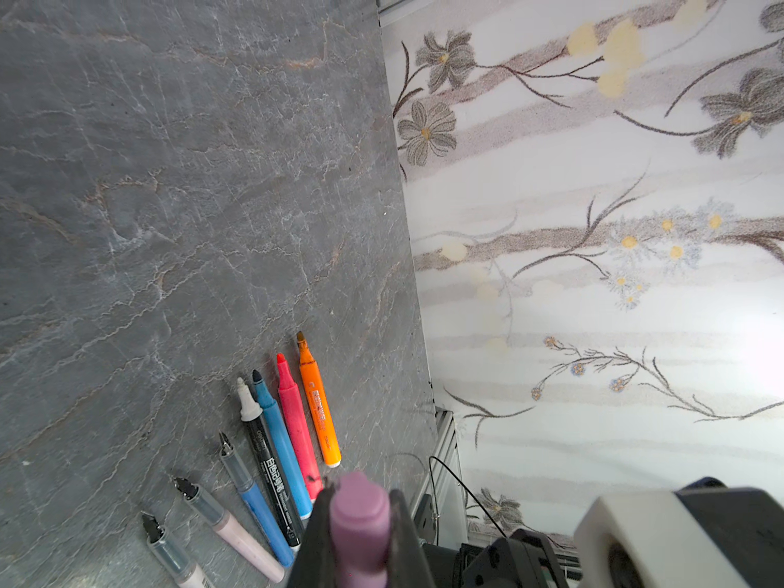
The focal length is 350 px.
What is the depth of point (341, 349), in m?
0.360
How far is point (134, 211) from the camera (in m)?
0.182
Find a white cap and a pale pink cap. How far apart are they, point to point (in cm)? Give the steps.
White cap: at (249, 406), depth ≈ 23.0 cm
Pale pink cap: at (359, 505), depth ≈ 6.7 cm
Offset in the image plane ≈ 7.7 cm
Depth offset = 23.0 − 6.7 = 16.3 cm
Straight-line distance = √(offset in the image plane² + depth offset²) = √(7.7² + 16.3²) = 18.0 cm
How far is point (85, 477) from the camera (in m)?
0.155
